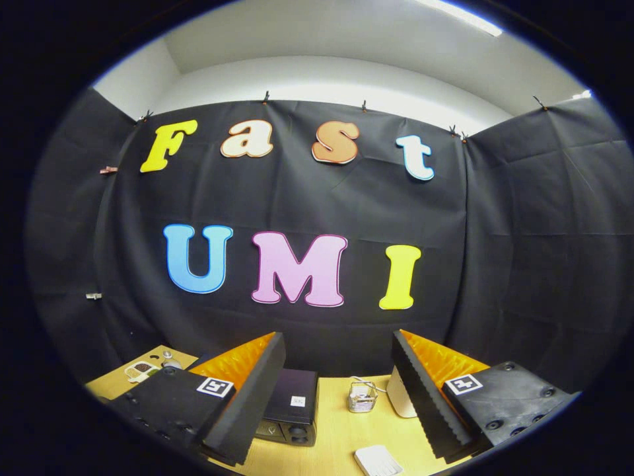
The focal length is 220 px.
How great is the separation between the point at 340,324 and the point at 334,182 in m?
0.660

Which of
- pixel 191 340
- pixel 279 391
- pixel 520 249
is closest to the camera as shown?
pixel 279 391

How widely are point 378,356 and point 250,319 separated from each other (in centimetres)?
58.6

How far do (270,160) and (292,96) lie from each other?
49.5 centimetres

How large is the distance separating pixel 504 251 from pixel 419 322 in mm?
531

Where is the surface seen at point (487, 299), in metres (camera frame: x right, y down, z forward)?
(0.760, 0.311, 0.714)

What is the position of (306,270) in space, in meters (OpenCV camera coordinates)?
(-0.043, 0.140, 0.817)

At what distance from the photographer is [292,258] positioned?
81.8 centimetres

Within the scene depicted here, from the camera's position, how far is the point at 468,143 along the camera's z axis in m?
0.865

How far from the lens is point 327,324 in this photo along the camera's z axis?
80.1 centimetres

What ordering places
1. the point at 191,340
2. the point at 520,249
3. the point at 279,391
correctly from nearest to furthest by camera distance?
the point at 279,391 → the point at 520,249 → the point at 191,340

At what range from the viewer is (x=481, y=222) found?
79.8cm

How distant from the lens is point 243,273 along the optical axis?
0.808 metres

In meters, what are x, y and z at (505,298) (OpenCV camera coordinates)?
(0.786, 0.285, 0.615)

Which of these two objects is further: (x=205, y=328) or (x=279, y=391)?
(x=205, y=328)

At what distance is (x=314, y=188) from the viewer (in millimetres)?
842

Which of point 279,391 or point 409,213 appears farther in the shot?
point 409,213

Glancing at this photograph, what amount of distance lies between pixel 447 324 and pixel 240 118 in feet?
5.048

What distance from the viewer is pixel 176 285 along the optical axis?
0.785 meters

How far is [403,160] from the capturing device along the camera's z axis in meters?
0.878

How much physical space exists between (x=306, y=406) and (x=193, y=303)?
0.712 metres

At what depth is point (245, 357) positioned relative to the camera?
4.02 inches
